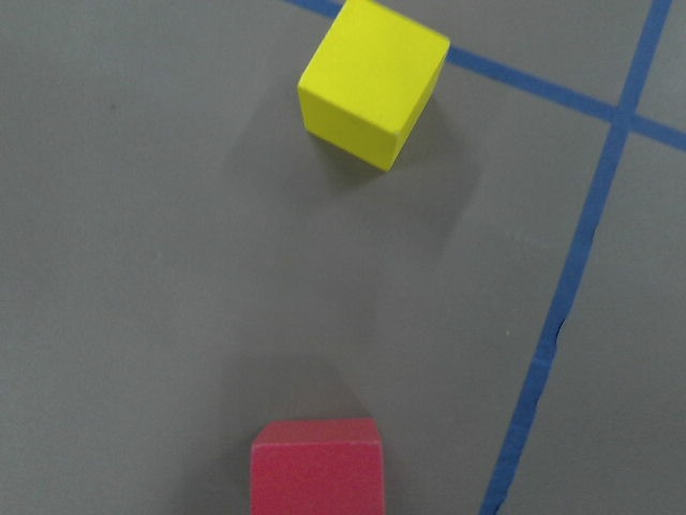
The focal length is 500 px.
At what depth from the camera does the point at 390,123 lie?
21.0 cm

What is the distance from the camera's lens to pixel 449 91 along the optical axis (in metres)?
0.263

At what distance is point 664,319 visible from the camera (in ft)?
0.812

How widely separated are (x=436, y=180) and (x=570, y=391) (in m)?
0.123

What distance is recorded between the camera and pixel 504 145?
25.9cm

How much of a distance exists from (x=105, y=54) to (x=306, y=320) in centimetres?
17.9

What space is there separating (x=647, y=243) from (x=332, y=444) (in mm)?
188

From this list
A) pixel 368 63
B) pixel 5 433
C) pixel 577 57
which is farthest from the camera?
pixel 577 57

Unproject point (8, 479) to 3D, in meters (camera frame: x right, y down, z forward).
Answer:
(-0.162, 0.106, 0.239)

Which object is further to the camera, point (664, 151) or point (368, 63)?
point (664, 151)

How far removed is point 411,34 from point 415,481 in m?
0.205

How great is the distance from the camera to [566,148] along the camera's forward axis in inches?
10.18

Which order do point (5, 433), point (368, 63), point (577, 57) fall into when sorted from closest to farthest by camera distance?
point (368, 63) < point (5, 433) < point (577, 57)

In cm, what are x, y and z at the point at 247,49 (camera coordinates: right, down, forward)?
(-5.1, -11.2, 26.6)

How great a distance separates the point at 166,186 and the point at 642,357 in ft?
0.835

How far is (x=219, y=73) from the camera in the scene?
0.868ft

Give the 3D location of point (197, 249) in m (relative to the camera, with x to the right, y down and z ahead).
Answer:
(-0.074, -0.005, 0.253)

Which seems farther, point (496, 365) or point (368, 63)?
point (496, 365)

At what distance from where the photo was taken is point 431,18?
0.268 metres

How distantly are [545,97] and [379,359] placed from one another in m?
0.162

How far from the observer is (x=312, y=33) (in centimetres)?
26.7

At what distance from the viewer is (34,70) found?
266 millimetres

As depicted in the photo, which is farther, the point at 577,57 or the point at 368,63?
the point at 577,57
